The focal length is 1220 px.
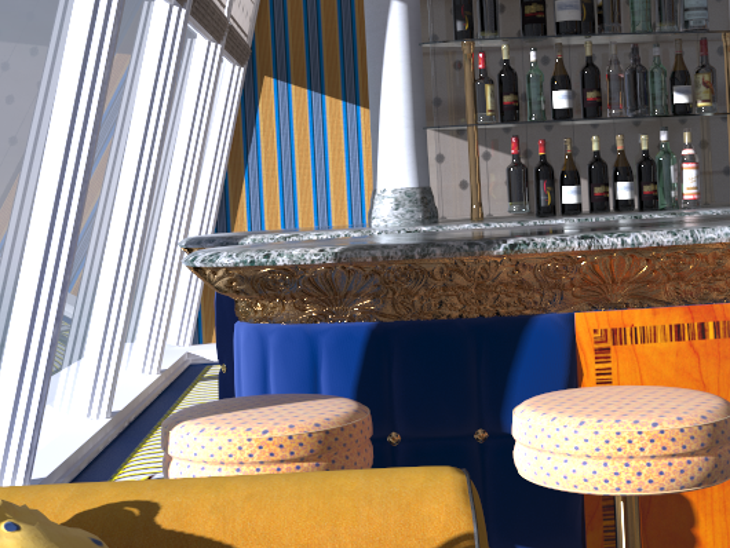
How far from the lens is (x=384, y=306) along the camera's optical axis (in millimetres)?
2577

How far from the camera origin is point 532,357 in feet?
8.43

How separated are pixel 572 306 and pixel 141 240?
3.97 metres

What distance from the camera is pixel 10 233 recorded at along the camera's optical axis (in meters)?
23.3

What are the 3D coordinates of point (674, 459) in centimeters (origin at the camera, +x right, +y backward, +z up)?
(50, -201, -30)

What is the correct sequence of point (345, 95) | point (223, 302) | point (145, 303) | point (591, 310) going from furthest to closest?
point (145, 303), point (345, 95), point (223, 302), point (591, 310)

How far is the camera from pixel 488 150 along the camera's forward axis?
390 centimetres

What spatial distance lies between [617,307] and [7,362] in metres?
5.12

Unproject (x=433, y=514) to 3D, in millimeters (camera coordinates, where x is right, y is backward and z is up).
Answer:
(76, -1378, -266)

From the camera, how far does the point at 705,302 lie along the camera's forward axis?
2.61 metres

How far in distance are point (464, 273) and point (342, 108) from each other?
674 cm

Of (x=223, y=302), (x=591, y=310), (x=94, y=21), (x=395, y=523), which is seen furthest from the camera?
(x=94, y=21)

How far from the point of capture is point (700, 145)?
159 inches

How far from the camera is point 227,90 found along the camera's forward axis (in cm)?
902

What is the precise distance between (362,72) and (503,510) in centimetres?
684

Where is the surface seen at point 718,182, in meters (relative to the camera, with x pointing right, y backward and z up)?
(1.17, -4.05, 0.30)

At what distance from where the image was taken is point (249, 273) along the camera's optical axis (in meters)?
2.58

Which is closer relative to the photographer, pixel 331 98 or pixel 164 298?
pixel 164 298

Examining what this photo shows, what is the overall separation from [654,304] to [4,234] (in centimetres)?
2202

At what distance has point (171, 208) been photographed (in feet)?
25.1

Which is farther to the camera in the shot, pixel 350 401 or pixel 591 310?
pixel 591 310

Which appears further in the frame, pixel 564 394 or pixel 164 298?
pixel 164 298

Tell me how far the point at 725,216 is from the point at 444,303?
0.92 metres
